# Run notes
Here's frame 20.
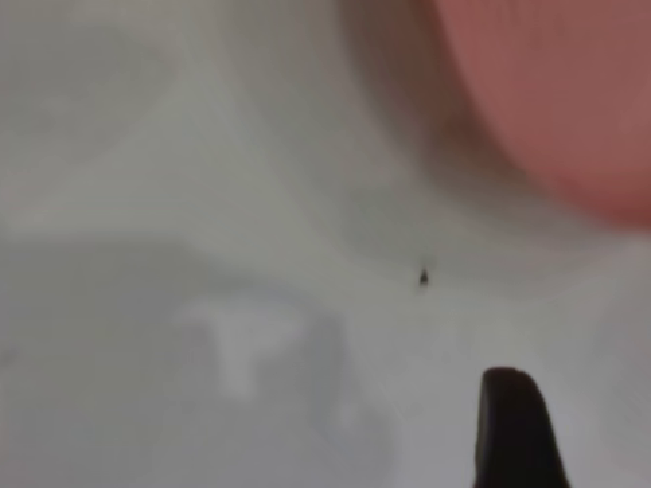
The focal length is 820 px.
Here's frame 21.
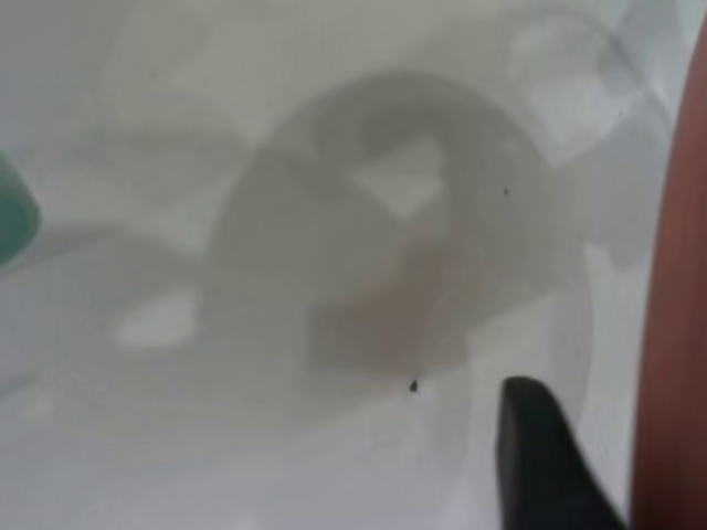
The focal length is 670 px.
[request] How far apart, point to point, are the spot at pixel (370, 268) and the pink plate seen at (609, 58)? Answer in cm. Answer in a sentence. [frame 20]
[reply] The real-world distance between the spot at pixel (370, 268) and the pink plate seen at (609, 58) is approximately 12.6 centimetres.
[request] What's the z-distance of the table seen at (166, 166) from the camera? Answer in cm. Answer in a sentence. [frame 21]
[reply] The table seen at (166, 166) appears at a camera distance of 23.4 centimetres.
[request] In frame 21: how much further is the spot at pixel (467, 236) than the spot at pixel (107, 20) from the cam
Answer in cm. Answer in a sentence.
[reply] Compared with the spot at pixel (107, 20), the spot at pixel (467, 236) is farther from the lens by 5.9 centimetres.
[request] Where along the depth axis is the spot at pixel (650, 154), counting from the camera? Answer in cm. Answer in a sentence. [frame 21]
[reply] Measured from the camera, the spot at pixel (650, 154) is 33.2 centimetres away.
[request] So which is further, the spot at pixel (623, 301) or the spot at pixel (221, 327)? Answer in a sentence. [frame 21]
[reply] Of the two, the spot at pixel (623, 301) and the spot at pixel (221, 327), the farther is the spot at pixel (623, 301).
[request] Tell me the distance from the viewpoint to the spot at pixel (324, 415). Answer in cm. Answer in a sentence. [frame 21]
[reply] From where the picture was taken, the spot at pixel (324, 415) is about 25.5 centimetres away.
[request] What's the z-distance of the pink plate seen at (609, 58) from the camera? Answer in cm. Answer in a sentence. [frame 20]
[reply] The pink plate seen at (609, 58) sits 31.8 centimetres from the camera.
